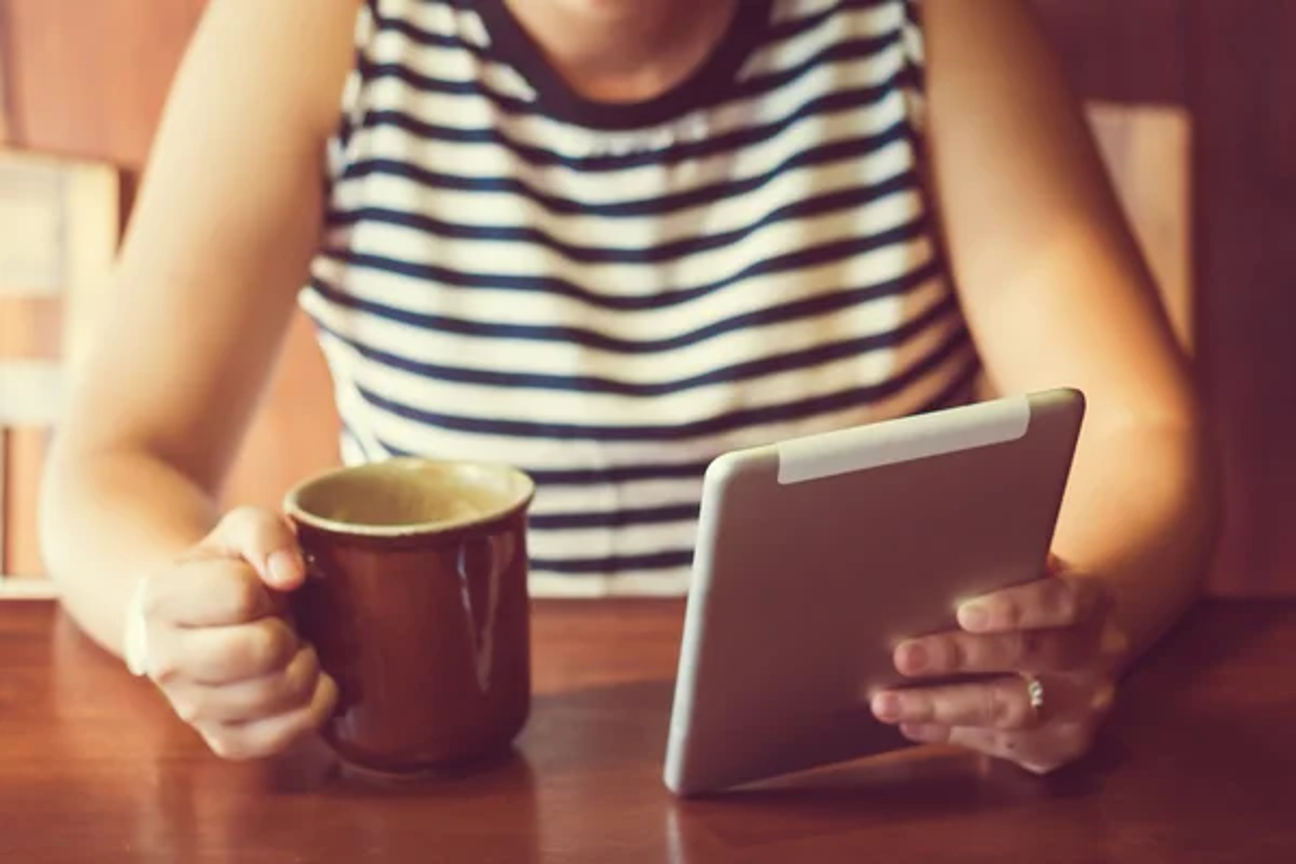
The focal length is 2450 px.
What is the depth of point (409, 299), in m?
1.370
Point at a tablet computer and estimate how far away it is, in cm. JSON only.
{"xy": [852, 575], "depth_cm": 93.2}
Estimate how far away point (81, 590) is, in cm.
114.5
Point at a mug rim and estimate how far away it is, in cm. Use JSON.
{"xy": [409, 528], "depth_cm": 94.6}
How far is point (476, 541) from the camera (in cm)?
95.6
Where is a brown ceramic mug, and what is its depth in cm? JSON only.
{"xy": [417, 610], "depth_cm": 95.1}
